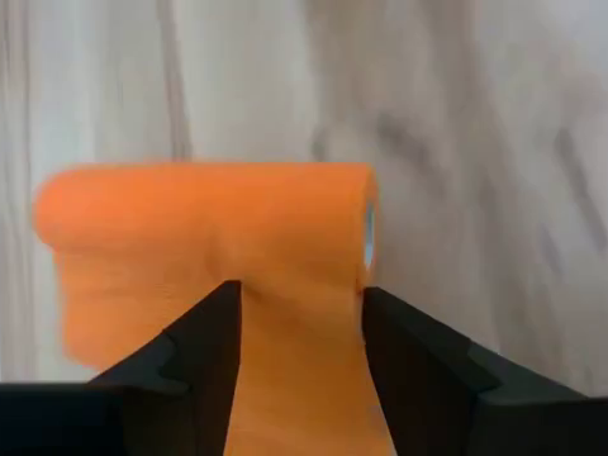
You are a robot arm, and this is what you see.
Depth aside, aligning with the fat roll seen at <204, 214> needs a move of 28 mm to the left and 20 mm up.
The approach-axis offset between the TCP and the fat roll seen at <204, 214> is 11 mm.
